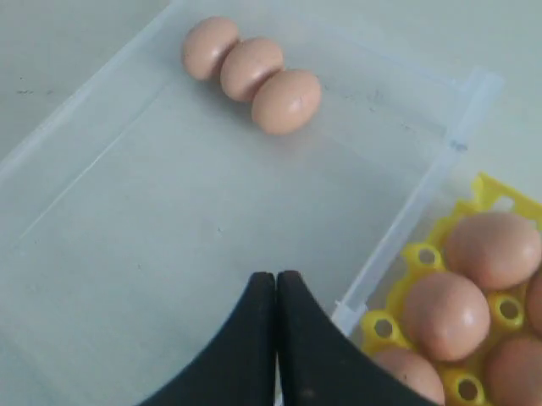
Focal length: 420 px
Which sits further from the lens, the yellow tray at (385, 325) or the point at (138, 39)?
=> point at (138, 39)
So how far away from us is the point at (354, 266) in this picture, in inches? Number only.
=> 11.6
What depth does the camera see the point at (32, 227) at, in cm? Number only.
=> 33.1
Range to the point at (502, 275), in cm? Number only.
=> 22.2
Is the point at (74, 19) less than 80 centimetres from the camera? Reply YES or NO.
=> YES
